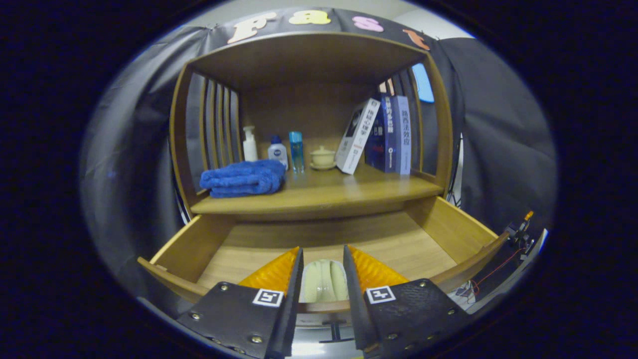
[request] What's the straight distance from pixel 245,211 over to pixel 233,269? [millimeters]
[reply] Somewhere around 140 millimeters.
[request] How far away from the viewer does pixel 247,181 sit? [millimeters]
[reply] 289 millimeters.
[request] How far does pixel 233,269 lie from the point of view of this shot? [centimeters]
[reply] That's 23.6 centimeters.
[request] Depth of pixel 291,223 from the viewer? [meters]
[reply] Its depth is about 0.411 meters.
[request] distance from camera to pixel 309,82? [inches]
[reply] I'd say 18.6 inches.
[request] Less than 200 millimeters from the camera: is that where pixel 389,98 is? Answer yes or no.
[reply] no
